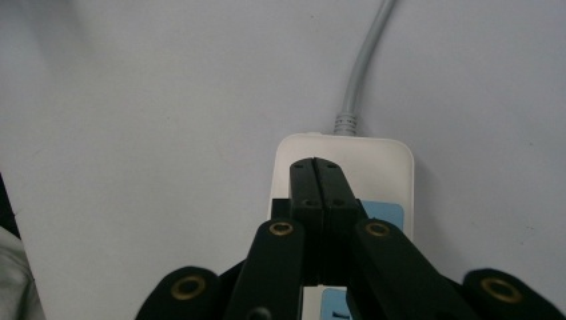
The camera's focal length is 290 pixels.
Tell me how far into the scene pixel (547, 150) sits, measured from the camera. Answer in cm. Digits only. 16
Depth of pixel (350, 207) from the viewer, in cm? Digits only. 7
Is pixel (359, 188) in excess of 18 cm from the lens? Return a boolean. false
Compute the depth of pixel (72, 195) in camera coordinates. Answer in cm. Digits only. 20
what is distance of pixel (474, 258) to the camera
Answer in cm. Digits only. 15
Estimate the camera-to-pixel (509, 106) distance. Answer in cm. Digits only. 17
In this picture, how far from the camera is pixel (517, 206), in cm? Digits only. 15
